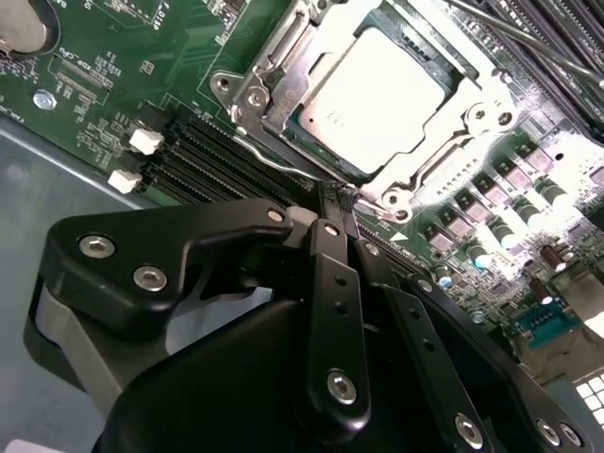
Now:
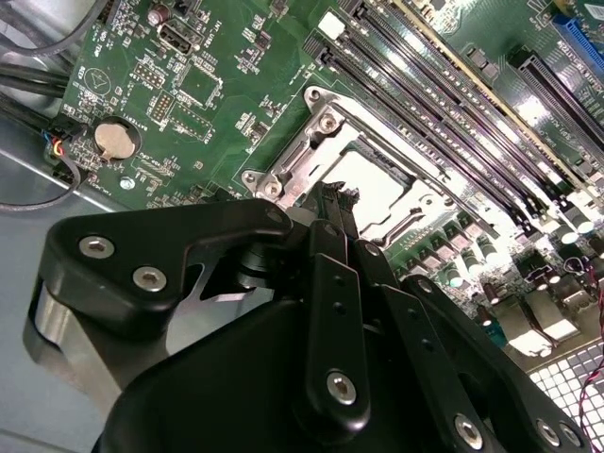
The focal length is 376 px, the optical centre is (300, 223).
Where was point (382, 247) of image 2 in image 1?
[411, 191]
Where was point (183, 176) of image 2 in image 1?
[126, 88]
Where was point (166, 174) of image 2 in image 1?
[101, 83]
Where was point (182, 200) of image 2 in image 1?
[127, 127]
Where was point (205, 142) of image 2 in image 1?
[155, 26]
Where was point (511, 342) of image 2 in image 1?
[585, 323]
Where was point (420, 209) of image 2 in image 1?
[466, 130]
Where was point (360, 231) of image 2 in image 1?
[380, 166]
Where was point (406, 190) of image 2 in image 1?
[448, 96]
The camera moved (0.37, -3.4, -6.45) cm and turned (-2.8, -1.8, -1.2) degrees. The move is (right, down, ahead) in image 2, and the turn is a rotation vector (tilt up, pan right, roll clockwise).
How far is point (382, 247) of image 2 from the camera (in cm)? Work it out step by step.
In image 1: (411, 191)
Lens distortion: small
Without the rotation = (411, 191) rotated by (2.8, 1.8, 1.2) degrees = (425, 174)
Parallax in y = 174 − 247 = -73 px
Pixels from centre = 174 − 223 = -49 px
Depth = (focal length × move down − pixels from centre × move ahead) / parallax = (376 × (-3.4) − (-49) × (-6.45)) / (-73) = (-1278.4 − 316.05) / (-73) = -1594.45 / (-73) = 21.8 cm
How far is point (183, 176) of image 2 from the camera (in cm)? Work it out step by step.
In image 1: (126, 88)
Lens distortion: small
Without the rotation = (126, 88) rotated by (2.8, 1.8, 1.2) degrees = (140, 65)
Parallax in y = 65 − 176 = -111 px
Pixels from centre = 65 − 223 = -158 px
Depth = (focal length × move down − pixels from centre × move ahead) / parallax = (376 × (-3.4) − (-158) × (-6.45)) / (-111) = (-1278.4 − 1019.1) / (-111) = -2297.5 / (-111) = 20.7 cm
